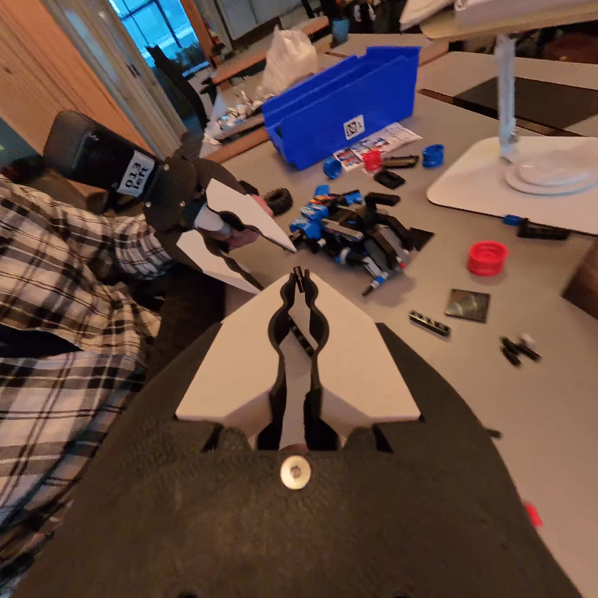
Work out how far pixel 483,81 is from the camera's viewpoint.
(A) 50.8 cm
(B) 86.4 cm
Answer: A
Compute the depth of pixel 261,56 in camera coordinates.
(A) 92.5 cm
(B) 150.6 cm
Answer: B
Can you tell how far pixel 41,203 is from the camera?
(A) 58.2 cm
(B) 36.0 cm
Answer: B
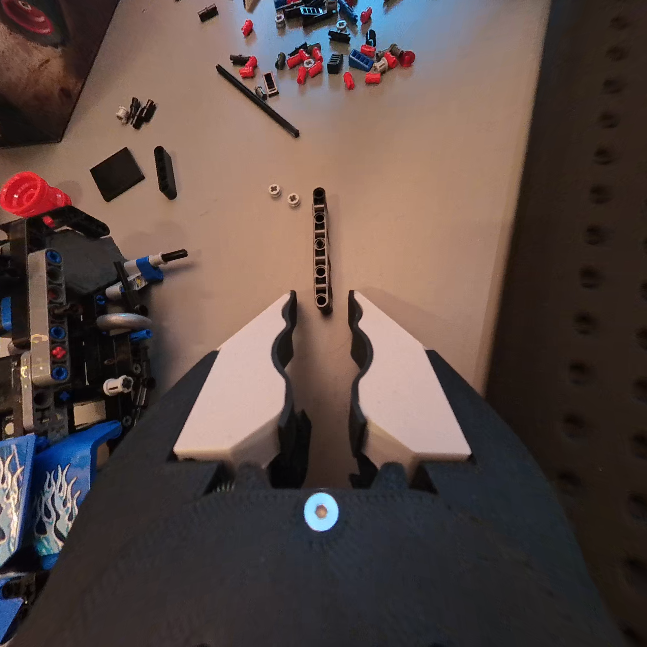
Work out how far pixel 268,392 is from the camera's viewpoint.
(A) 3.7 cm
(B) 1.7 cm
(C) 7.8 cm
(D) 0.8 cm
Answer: C
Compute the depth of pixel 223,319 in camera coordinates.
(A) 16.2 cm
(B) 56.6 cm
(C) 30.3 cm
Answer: A
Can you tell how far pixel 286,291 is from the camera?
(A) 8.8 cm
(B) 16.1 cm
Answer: B
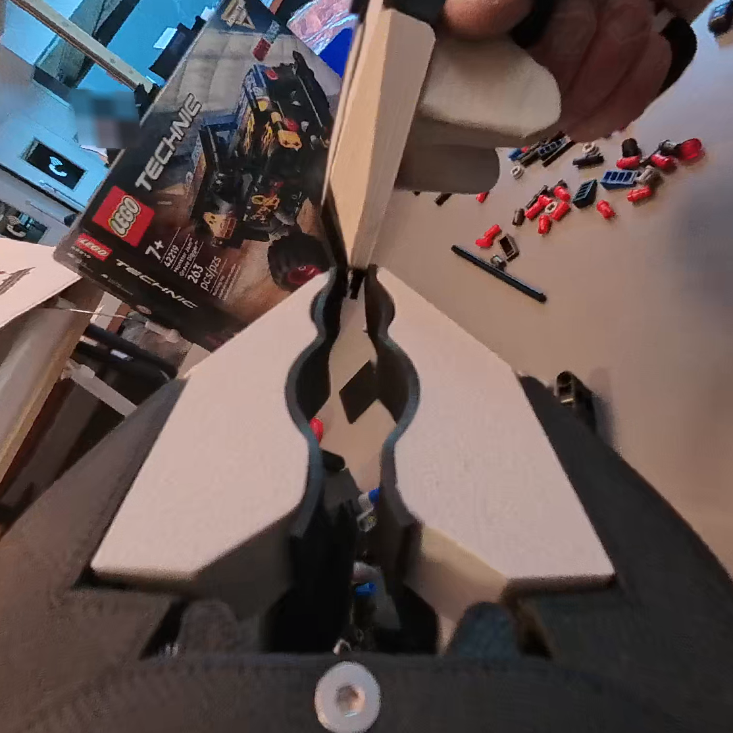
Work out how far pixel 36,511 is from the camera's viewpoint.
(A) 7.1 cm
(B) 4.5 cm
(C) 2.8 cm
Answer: A
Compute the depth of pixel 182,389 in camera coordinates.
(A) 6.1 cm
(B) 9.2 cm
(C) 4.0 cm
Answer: B
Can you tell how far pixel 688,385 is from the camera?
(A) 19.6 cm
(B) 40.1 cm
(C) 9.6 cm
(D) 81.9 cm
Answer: A
